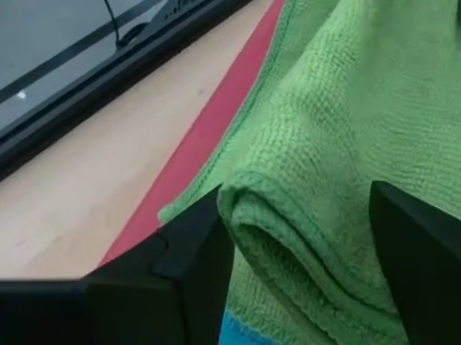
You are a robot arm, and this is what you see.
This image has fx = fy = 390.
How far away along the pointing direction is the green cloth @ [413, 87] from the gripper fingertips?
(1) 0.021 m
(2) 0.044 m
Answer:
(2)
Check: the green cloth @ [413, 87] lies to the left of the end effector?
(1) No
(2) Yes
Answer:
(1)
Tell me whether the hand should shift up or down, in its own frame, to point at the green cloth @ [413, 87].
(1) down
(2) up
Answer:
(2)
